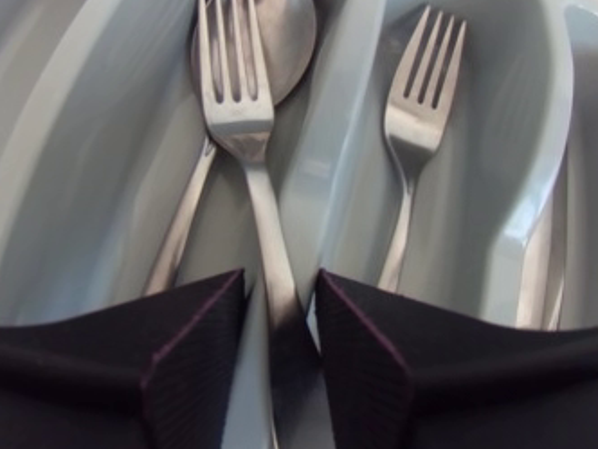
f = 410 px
Q1. What's the z-distance of the fork @ (244, 121) from the camera? Answer in cm. A rough figure will do. Answer in JSON.
A1. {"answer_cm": 14}

Q2. How distant is point (415, 220) from the spoon @ (278, 15)? Answer in cm. A rough figure will do. Answer in JSON.
A2. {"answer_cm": 9}

Q3. Roughly how much farther back than point (584, 448) is the spoon @ (278, 15)? Answer in cm. A rough figure will do. Answer in JSON.
A3. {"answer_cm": 11}

Q4. What is the distance between the camera and point (0, 45)? Answer in cm. A rough figure will do. Answer in JSON.
A4. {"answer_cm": 13}

Q5. What is the Euclidean distance between point (0, 45) and the fork @ (244, 121)? Answer in cm. A rough figure will do. Answer in JSON.
A5. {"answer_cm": 12}

Q6. Of the two, point (548, 291) and point (47, 11), which one is farther back? Answer in JSON.
A6. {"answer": "point (548, 291)"}

Q7. Checking: how far is point (4, 356) from point (47, 11)? Answer in cm. A rough figure will do. Answer in JSON.
A7. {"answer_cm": 17}

